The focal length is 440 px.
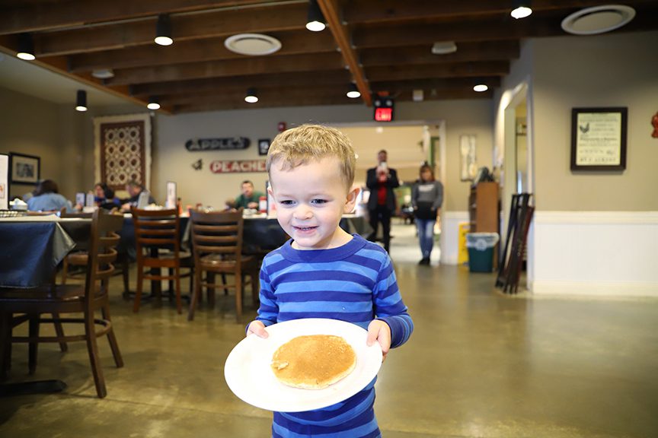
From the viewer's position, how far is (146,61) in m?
5.38

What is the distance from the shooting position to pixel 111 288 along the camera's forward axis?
16.0ft

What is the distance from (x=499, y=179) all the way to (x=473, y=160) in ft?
2.66

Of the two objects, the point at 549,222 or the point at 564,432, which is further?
the point at 549,222

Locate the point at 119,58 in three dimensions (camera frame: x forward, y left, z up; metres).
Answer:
(5.49, 2.59, 1.99)

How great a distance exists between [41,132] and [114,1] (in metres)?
5.02

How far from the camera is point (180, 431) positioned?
1.74 meters

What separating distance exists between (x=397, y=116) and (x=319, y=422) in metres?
6.93

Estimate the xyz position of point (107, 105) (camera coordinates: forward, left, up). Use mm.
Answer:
(8258, 4126, 2123)

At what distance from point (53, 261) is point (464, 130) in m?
6.45

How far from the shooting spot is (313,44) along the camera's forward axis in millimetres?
4844

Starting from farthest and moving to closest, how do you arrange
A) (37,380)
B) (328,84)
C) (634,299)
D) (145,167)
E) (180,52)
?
(145,167) > (328,84) > (180,52) > (634,299) > (37,380)

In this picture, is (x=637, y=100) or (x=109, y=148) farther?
(x=109, y=148)

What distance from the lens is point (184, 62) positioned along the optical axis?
5578 millimetres

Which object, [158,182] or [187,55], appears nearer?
[187,55]

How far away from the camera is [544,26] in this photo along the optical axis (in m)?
4.43

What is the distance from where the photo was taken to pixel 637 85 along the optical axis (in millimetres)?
4348

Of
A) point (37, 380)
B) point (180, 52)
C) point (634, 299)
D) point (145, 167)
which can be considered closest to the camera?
point (37, 380)

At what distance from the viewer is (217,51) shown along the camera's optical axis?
5133mm

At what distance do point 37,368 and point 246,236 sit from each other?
1.84 m

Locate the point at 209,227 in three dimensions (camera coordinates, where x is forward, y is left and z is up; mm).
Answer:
(3473, 941, -69)

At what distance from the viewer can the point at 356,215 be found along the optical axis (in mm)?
4523

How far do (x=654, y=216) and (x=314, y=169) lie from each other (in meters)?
4.79
